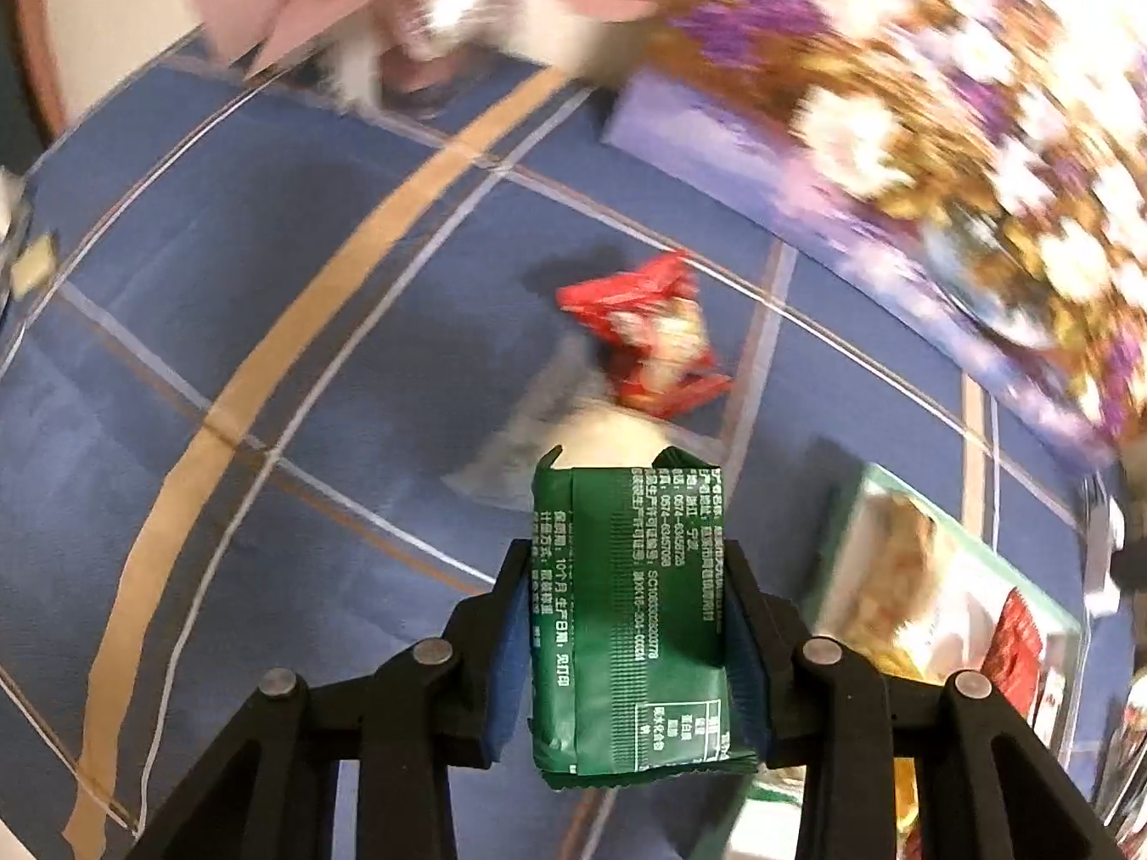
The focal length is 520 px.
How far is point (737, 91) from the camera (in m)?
0.288
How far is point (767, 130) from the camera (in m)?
0.302
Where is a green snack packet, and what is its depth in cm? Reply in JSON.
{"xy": [629, 655], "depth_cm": 9.7}
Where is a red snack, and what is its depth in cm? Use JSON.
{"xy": [662, 372], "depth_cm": 23.9}
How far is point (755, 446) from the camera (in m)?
0.279
